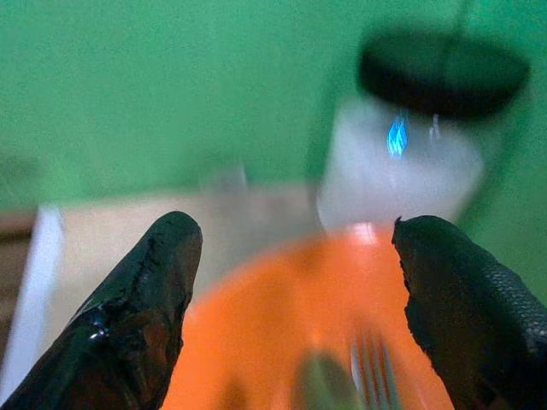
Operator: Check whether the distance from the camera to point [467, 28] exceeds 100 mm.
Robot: yep
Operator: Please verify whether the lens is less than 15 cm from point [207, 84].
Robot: nope
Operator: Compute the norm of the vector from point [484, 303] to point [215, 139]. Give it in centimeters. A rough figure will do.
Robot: 24 cm
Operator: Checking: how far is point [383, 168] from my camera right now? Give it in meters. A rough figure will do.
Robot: 0.19 m
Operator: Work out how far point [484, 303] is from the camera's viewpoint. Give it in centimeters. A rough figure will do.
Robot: 6 cm
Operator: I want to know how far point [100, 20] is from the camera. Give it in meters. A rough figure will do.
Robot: 0.21 m
